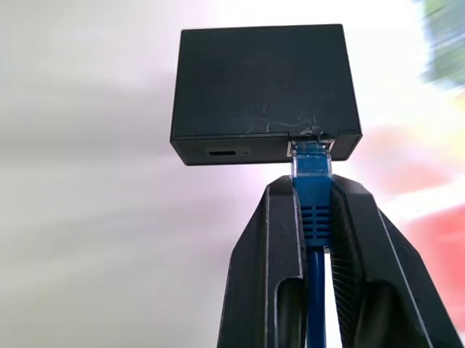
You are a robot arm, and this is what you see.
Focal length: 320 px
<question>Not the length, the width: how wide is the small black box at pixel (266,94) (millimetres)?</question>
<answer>Something like 56 mm.</answer>
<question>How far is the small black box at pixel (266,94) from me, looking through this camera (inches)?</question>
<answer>Depth: 3.9 in.</answer>
